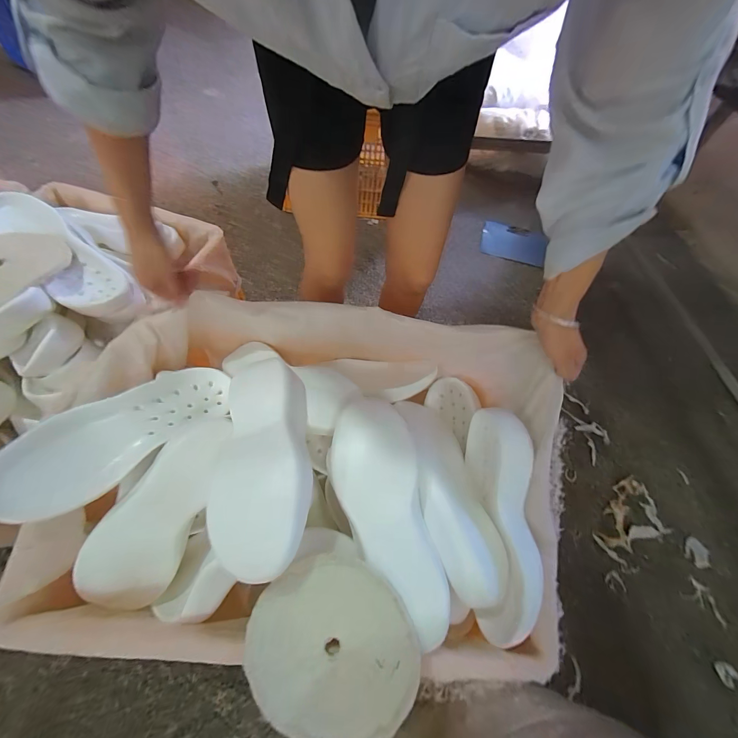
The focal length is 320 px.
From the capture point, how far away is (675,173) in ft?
0.964

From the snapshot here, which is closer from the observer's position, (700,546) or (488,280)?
(700,546)

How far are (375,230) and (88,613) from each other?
1.237 metres

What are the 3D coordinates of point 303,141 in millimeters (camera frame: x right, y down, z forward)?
(-95, -328, 461)

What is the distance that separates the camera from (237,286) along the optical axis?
80.6 cm

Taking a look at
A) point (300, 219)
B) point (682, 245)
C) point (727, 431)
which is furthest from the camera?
point (682, 245)

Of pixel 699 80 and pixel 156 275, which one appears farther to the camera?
pixel 156 275

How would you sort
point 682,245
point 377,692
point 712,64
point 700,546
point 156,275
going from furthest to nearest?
1. point 682,245
2. point 700,546
3. point 156,275
4. point 377,692
5. point 712,64

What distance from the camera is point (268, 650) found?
35.8 cm

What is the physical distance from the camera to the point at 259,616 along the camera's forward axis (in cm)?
36.8

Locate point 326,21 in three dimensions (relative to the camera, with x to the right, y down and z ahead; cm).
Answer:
(-2.6, -21.2, 19.6)

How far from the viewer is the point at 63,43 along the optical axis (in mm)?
279

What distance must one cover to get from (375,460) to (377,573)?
12.6 cm

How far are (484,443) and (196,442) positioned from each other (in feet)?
1.429

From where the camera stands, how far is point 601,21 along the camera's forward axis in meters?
0.227

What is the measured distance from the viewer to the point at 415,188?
0.522 m

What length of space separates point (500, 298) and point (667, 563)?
90.3cm

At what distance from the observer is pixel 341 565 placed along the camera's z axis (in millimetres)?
379

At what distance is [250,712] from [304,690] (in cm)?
43.4

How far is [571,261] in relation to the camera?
0.359 m

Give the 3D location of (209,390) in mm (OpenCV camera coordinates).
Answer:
(-260, 36, 522)

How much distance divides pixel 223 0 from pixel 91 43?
196 millimetres

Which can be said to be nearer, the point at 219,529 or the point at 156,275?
the point at 219,529
